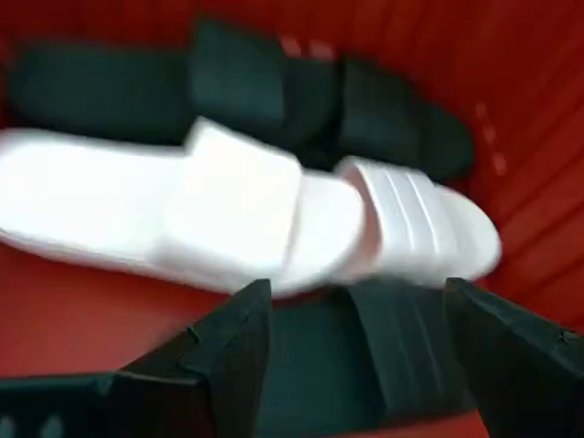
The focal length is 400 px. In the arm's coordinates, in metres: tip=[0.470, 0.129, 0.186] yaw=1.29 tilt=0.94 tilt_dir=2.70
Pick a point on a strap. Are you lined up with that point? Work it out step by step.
Strap: pixel (399, 308)
Where the gripper would land, going straight down: (289, 387)
Offset right in the picture: about 0.064 m
Offset up in the picture: about 0.045 m
Picture right, in the arm's axes = (cos(yaw), sin(yaw)) = (cos(1.29), sin(1.29)) = (0.277, 0.961)
Picture up, in the arm's axes = (-sin(yaw), cos(yaw)) = (-0.961, 0.277)
Move = offset right * picture right + offset up * picture up = 0.064 * (0.277, 0.961) + 0.045 * (-0.961, 0.277) = (-0.026, 0.074) m
Goal = tip + move = (0.470, 0.129) + (-0.026, 0.074) = (0.444, 0.203) m
Length of the move = sqrt((-0.026)^2 + 0.074^2) = 0.078 m
Lined up (within 0.02 m)? 0.078 >= 0.02, so no
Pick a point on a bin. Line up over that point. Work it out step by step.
Bin: pixel (570, 77)
Where the gripper would land, going straight down: (289, 387)
Offset right in the picture: about 0.169 m
Offset up in the picture: about 0.186 m
Picture right, in the arm's axes = (cos(yaw), sin(yaw)) = (cos(1.29), sin(1.29)) = (0.277, 0.961)
Picture up, in the arm's axes = (-sin(yaw), cos(yaw)) = (-0.961, 0.277)
Move = offset right * picture right + offset up * picture up = 0.169 * (0.277, 0.961) + 0.186 * (-0.961, 0.277) = (-0.132, 0.214) m
Goal = tip + move = (0.470, 0.129) + (-0.132, 0.214) = (0.338, 0.343) m
Length of the move = sqrt((-0.132)^2 + 0.214^2) = 0.251 m
Lined up before moving (within 0.02 m)? 0.251 >= 0.02, so no
